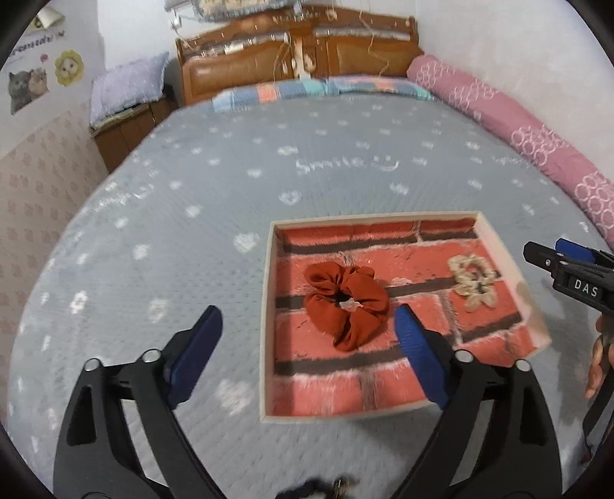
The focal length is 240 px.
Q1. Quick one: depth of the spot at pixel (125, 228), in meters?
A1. 0.393 m

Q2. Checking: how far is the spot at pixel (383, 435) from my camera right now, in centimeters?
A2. 15.7 cm

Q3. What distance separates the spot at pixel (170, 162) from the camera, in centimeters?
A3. 60.7 cm

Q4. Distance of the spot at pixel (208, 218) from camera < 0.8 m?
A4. yes

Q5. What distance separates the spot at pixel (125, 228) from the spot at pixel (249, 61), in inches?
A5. 56.0 in

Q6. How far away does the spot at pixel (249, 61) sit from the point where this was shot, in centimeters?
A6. 118.9 cm

